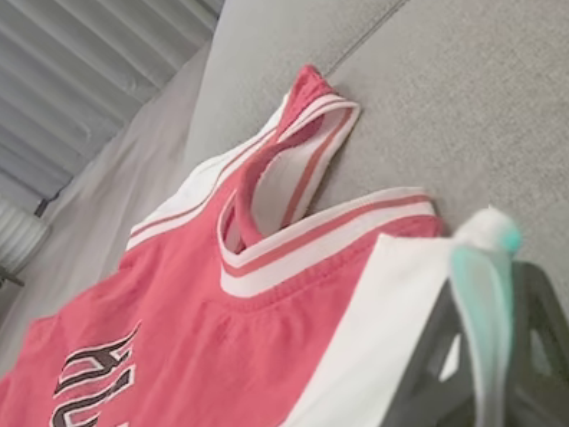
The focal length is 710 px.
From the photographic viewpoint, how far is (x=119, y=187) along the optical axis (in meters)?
3.03

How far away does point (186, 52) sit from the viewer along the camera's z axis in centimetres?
385.6

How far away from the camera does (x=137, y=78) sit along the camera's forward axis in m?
3.93

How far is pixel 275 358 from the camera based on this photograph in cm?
23.1

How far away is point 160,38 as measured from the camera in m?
3.83

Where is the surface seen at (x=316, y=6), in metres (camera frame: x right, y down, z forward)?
(0.031, -0.193, 0.682)

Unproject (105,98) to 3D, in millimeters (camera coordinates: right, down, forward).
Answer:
(-863, -580, 3989)

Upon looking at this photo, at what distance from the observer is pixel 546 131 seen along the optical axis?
207 millimetres

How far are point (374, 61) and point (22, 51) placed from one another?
3.80 metres

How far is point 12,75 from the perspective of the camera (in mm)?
3947

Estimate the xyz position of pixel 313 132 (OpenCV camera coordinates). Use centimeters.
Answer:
(1.4, -3.6, 32.5)

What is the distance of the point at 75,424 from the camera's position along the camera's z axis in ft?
1.07

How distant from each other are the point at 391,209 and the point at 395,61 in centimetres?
14.1

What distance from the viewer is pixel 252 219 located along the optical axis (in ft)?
0.98
